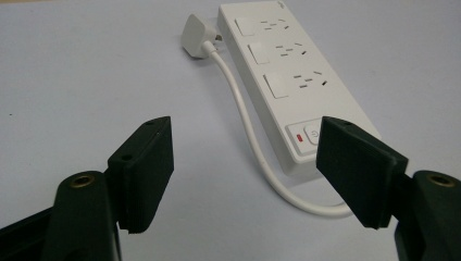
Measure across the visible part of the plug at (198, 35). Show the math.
Physical size ≈ 3.8 cm
Endpoints: (187, 51), (208, 23)
Apparent size = √((208 - 187)² + (51 - 23)²) = 35 px
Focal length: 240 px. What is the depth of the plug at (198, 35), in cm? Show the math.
Depth = focal length · physical size / apparent size = 240 · 3.8 / 35 = 26.1 cm
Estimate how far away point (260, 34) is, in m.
0.259
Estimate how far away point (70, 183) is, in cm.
6.9
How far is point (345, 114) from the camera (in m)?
0.211
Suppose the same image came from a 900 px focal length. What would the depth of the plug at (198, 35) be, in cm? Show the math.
Depth = focal length · physical size / apparent size = 900 · 3.8 / 35 = 97.7 cm
